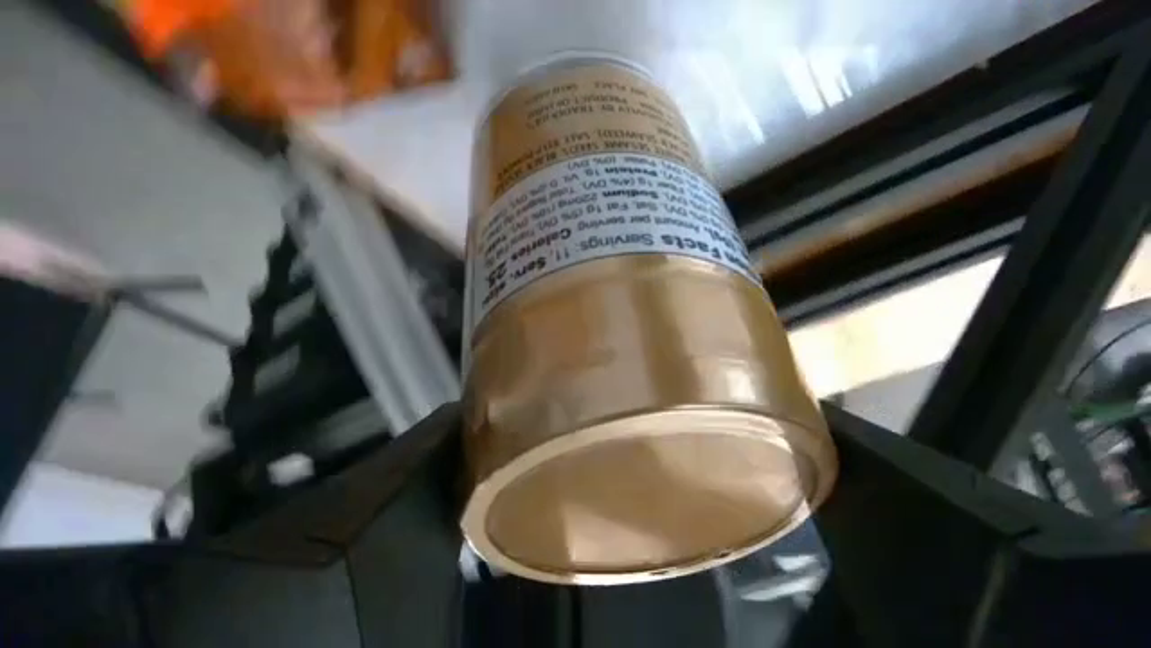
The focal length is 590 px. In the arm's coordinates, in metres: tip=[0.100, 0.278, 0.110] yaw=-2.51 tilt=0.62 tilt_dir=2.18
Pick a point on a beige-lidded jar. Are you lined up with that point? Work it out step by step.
Beige-lidded jar: pixel (621, 342)
Going straight down, the gripper lands at: (637, 426)
Error right in the picture ≈ -0.005 m
Error up in the picture ≈ 0.027 m
Picture right, in the arm's axes = (cos(yaw), sin(yaw)) = (cos(-2.51), sin(-2.51)) = (-0.807, -0.590)
Picture up, in the arm's axes = (-sin(yaw), cos(yaw)) = (0.590, -0.807)
Move = error right × picture right + error up × picture up = -0.005 × (-0.807, -0.590) + 0.027 × (0.590, -0.807) = (0.020, -0.019) m
Target = tip + move = (0.100, 0.278) + (0.020, -0.019) = (0.120, 0.259) m
Distance to move = √(0.020² + (-0.019)²) = 0.028 m
Lined up (within 0.02 m)? 0.028 ≥ 0.02, so no
